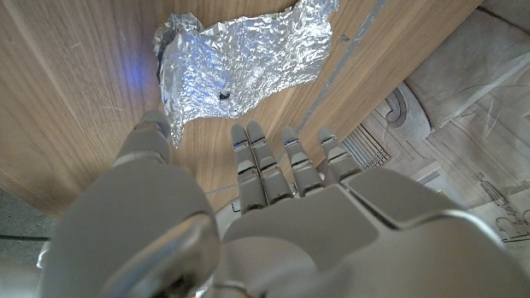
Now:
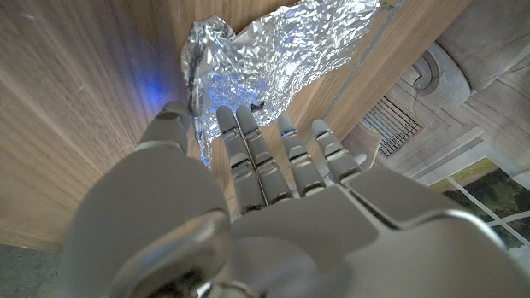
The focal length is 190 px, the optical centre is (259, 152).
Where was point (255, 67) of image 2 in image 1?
[219, 58]
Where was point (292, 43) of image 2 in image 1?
[256, 49]
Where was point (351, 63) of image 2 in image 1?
[320, 82]
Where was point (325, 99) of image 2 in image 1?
[298, 111]
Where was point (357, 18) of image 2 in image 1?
[315, 41]
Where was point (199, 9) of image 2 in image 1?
[178, 5]
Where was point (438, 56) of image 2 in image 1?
[406, 95]
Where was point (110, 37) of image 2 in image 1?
[105, 11]
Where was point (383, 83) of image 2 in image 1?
[357, 109]
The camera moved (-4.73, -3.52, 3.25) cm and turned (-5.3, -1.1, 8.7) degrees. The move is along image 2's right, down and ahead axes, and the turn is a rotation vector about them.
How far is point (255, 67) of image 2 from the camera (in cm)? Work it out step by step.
Same point in image 1: (219, 58)
Lens distortion: small, but non-square pixels can throw off triangulation
Estimated depth: about 15.3 cm
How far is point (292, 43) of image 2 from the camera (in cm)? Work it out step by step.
Same point in image 1: (256, 49)
Lens distortion: small, but non-square pixels can throw off triangulation
Estimated depth: about 17.4 cm
